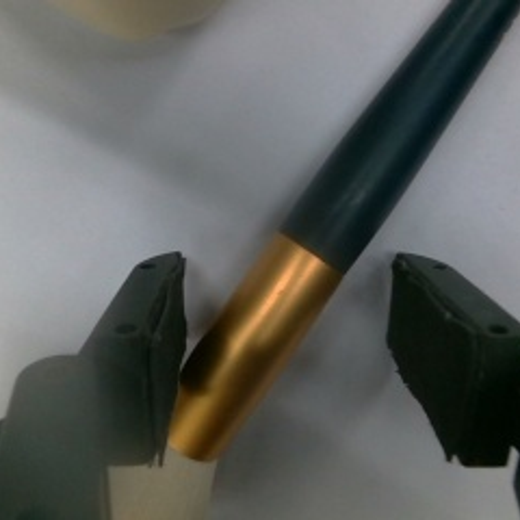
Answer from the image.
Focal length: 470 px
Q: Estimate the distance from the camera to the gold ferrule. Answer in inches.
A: 3.6 inches
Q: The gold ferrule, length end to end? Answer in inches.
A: 1.8 inches
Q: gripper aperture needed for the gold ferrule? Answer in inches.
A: 0.6 inches
